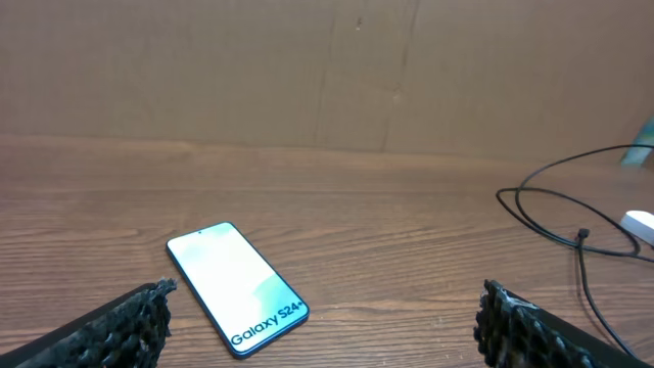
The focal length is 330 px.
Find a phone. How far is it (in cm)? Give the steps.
Position in the image: (255, 308)
Opposite edges: (200, 304), (267, 262)
Size in the image = √((267 - 200)² + (304 - 262)²) = 79 px
Physical size ≈ 7.4 cm
Depth = focal length · physical size / size in the image = 330 · 7.4 / 79 = 30.9 cm
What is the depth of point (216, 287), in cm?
30.3
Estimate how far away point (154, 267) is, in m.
0.323
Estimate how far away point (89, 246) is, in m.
0.333
